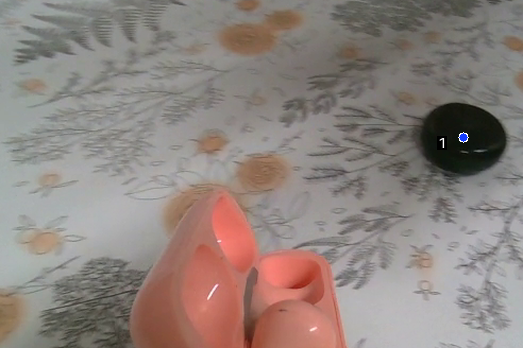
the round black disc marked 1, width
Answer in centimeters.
4.6 centimetres
